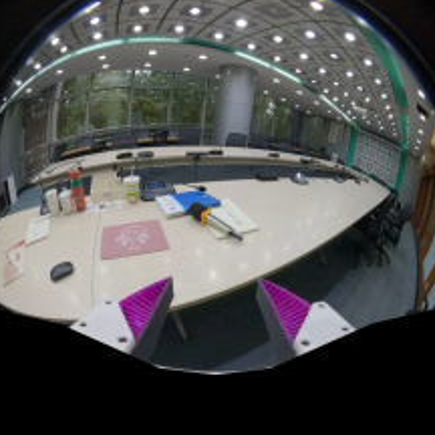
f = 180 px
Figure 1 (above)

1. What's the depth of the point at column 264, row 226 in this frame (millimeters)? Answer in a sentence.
The range from the camera to the point at column 264, row 226 is 801 millimetres.
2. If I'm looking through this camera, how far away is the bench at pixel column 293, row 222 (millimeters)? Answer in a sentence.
The photo places the bench at pixel column 293, row 222 at a depth of 872 millimetres.
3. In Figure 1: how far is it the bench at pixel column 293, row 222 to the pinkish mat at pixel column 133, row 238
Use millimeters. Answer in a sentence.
The distance from the bench at pixel column 293, row 222 to the pinkish mat at pixel column 133, row 238 is 762 millimetres.
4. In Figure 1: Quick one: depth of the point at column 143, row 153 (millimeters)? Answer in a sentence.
The point at column 143, row 153 sits 1818 millimetres from the camera.
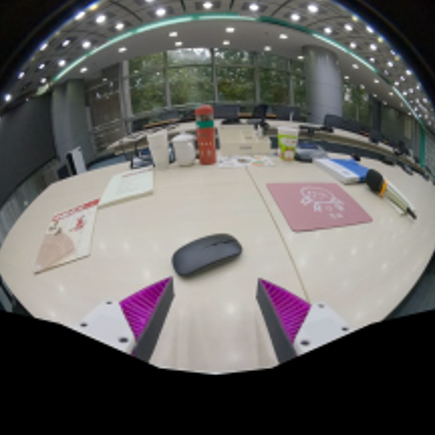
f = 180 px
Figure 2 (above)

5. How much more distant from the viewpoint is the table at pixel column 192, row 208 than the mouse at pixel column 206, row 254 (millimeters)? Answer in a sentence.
Relative to the mouse at pixel column 206, row 254, the table at pixel column 192, row 208 is further back by 149 millimetres.
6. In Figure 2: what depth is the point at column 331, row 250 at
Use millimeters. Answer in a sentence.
The distance between the lens and the point at column 331, row 250 is 267 millimetres.
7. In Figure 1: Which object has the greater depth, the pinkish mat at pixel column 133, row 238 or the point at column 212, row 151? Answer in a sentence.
Between the pinkish mat at pixel column 133, row 238 and the point at column 212, row 151, the more distant from the lens is the point at column 212, row 151.
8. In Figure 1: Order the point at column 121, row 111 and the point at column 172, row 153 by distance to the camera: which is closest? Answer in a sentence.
Between the point at column 172, row 153 and the point at column 121, row 111, the nearer to the camera turns out to be the point at column 172, row 153.
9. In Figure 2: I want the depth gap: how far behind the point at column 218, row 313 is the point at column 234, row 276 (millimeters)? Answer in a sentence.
The offset in depth of the point at column 234, row 276 relative to the point at column 218, row 313 is 46 millimetres.
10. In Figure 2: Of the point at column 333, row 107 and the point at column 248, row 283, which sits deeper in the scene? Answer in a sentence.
Of the two, the point at column 333, row 107 and the point at column 248, row 283, the farther is the point at column 333, row 107.
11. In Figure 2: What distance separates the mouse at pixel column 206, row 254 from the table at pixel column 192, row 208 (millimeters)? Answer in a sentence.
Between the mouse at pixel column 206, row 254 and the table at pixel column 192, row 208, the distance is 172 millimetres.
